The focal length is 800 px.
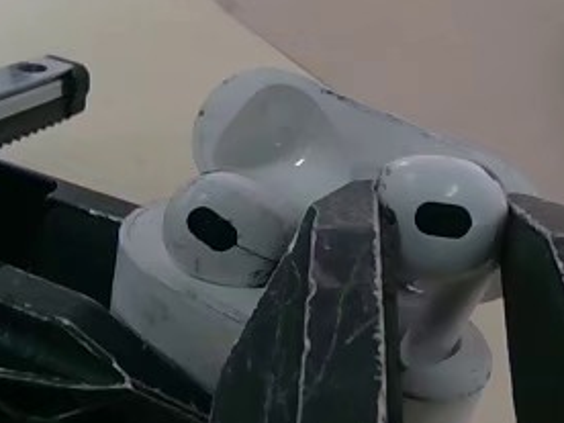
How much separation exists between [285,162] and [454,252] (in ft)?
0.119

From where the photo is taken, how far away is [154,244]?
0.105 m

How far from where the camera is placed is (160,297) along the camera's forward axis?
0.100 metres

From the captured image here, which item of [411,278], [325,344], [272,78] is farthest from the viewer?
[272,78]

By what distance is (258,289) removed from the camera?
0.332 ft

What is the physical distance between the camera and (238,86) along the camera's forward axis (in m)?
0.114

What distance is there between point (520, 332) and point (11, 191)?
8.9 centimetres

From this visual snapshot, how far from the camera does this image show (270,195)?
0.344 ft

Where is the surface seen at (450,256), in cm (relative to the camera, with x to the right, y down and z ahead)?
(1.9, 0.5, 8.8)

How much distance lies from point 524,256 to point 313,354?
32 mm

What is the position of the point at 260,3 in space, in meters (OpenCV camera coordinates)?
(-0.012, -0.119, 0.451)

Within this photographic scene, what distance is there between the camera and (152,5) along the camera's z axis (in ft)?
1.417

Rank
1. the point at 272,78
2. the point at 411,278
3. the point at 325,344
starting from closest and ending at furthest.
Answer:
the point at 325,344
the point at 411,278
the point at 272,78

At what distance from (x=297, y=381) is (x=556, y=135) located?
351mm

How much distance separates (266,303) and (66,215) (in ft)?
0.223

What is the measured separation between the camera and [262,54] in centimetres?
40.5

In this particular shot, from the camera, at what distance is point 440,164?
9.0cm

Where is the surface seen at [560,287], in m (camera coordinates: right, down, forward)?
(0.026, 0.007, 0.072)

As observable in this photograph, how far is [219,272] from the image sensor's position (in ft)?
0.329

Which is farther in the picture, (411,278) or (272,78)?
(272,78)

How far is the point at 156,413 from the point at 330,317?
0.039 m
